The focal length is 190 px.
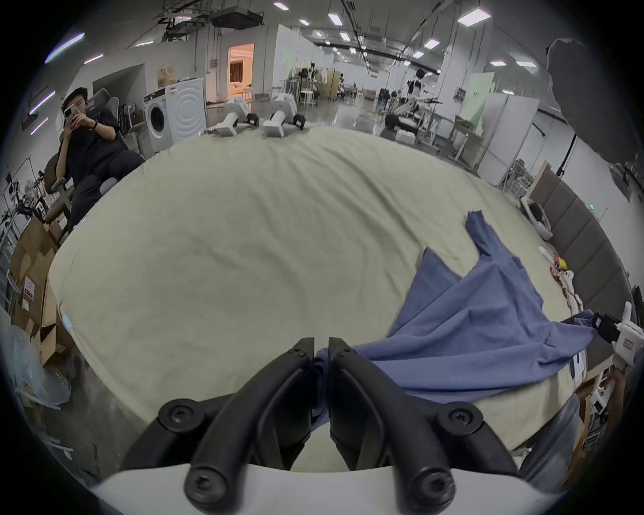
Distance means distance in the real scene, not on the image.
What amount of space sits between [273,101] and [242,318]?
2.584 ft

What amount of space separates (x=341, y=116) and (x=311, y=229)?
4.611 metres

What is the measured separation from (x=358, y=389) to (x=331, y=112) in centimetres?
512.4

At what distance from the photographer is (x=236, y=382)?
15.7 centimetres

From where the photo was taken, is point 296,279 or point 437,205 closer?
point 296,279

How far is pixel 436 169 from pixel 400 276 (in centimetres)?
67.3

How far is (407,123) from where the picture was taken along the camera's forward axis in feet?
9.538

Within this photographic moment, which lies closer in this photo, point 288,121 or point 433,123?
point 288,121

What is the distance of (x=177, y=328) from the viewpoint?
17.7 centimetres

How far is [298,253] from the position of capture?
0.272 meters

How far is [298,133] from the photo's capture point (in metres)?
0.671

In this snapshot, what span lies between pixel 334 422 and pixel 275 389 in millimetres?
49

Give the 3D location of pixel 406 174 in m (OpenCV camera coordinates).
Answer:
(0.268, -0.269, 0.533)

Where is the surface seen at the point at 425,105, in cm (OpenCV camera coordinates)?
(209.8, -311.4, 266.3)

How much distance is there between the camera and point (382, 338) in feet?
0.678

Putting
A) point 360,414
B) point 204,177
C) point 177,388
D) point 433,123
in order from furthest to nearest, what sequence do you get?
point 433,123
point 204,177
point 177,388
point 360,414

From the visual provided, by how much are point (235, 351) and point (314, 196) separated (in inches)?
12.05

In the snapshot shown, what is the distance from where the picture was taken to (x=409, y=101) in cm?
268.0

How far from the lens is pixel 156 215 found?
289mm

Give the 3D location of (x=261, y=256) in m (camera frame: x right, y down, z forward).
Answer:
(-0.086, -0.003, 0.260)

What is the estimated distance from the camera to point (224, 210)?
313 millimetres

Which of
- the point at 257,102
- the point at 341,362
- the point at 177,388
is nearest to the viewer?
the point at 341,362

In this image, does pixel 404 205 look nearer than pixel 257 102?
Yes
